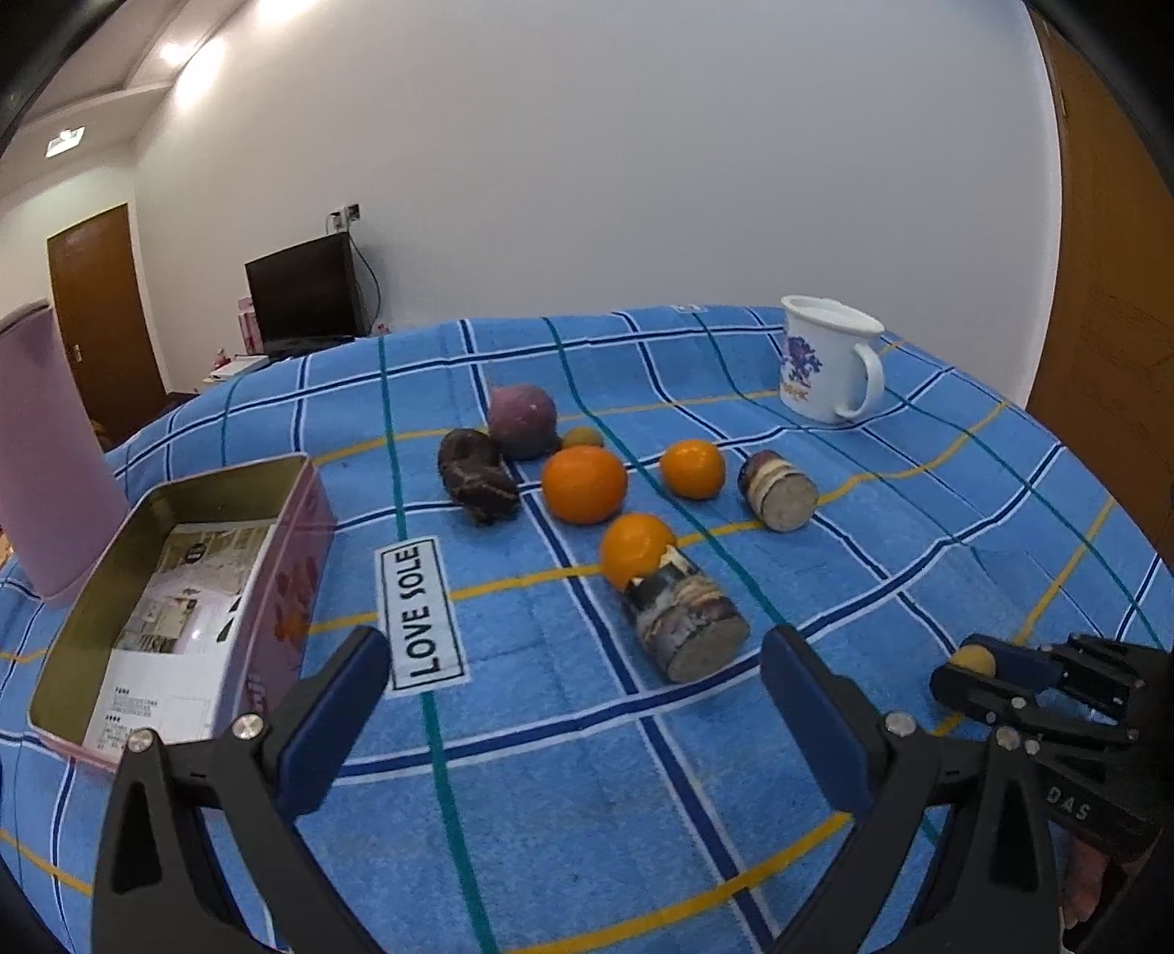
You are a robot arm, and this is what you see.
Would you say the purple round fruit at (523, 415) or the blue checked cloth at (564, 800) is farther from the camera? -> the purple round fruit
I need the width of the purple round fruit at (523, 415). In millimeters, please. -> 44 millimeters
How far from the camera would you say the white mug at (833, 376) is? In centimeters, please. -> 32.5 centimeters
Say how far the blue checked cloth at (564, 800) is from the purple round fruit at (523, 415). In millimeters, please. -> 219 millimeters
